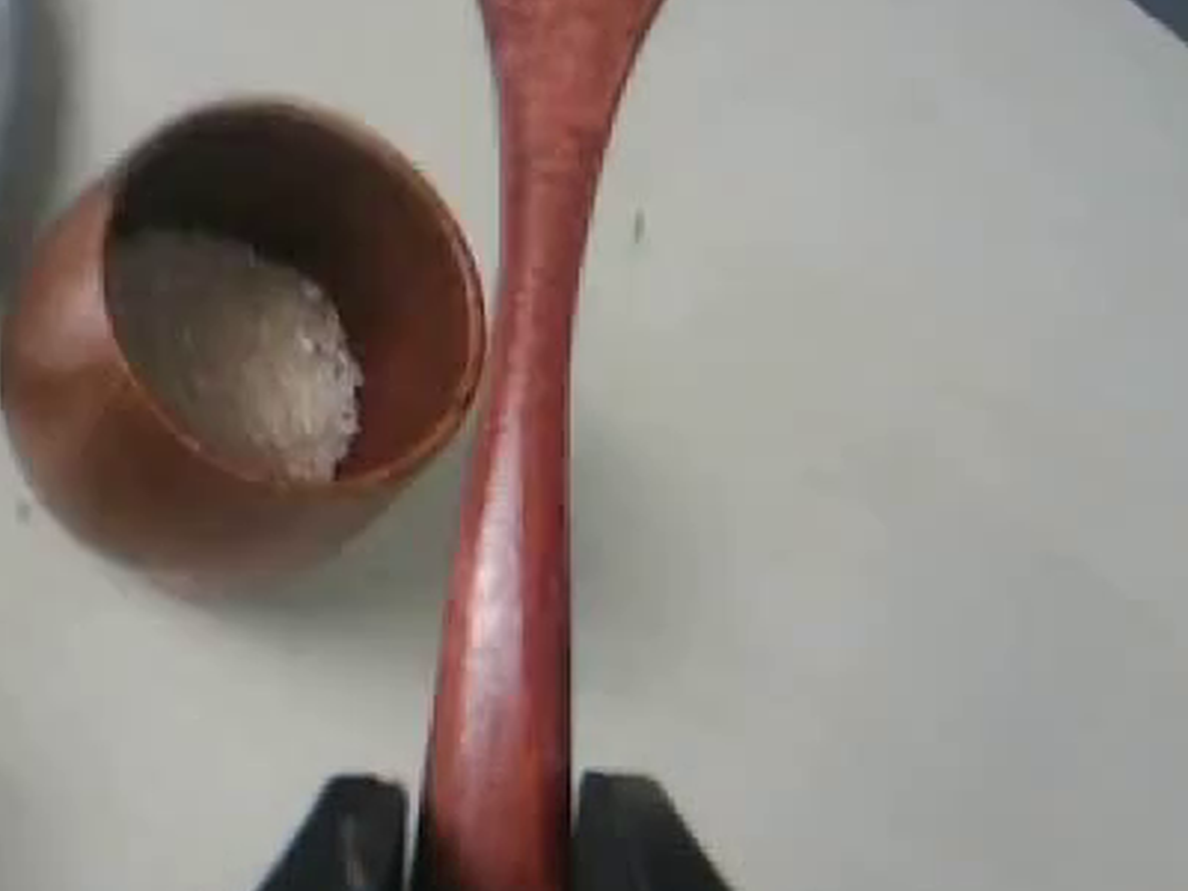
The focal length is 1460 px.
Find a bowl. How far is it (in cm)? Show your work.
Pixel: (286, 179)
Edge pixels: (59, 519), (418, 173)
Size in the image = √((418 − 59)² + (519 − 173)²) = 499 px
True size ≈ 8.5 cm
Depth = focal length × true size / size in the image = 1460 × 8.5 / 499 = 24.9 cm
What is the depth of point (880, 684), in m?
0.372
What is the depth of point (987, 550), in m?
0.400
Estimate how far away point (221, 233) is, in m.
0.275
